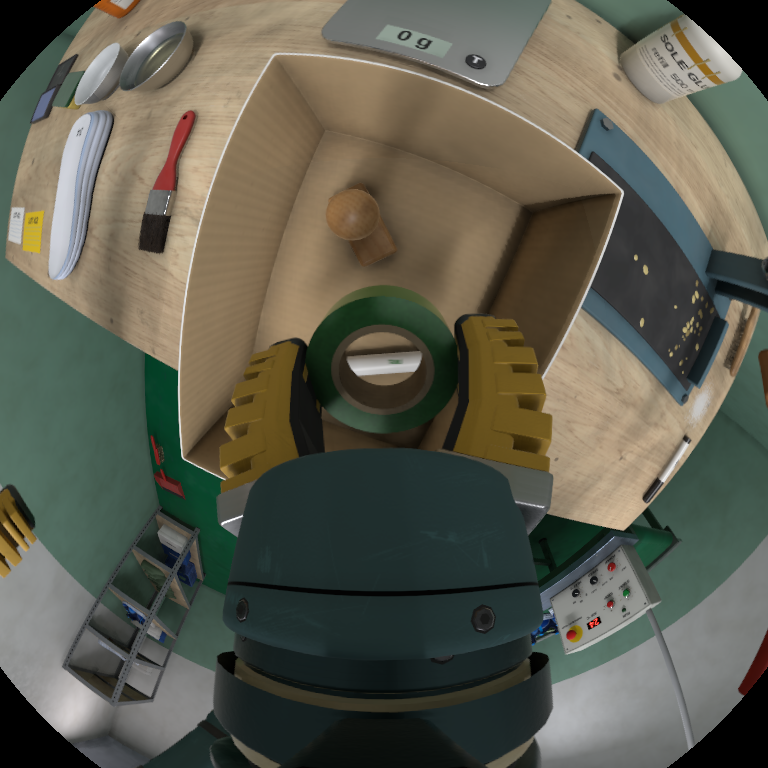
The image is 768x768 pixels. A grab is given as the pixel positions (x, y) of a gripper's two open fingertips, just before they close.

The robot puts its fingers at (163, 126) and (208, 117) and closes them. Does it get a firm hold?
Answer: No

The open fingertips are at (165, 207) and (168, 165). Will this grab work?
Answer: No

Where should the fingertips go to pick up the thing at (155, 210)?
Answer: [[148, 188], [185, 196]]

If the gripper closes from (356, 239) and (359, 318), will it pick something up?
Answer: No

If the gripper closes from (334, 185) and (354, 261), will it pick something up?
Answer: Yes

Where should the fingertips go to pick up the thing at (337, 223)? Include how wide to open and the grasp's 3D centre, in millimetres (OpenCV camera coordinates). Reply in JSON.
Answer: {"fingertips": [[328, 248], [387, 191]], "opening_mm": 53, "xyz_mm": [-17, -104, 161]}

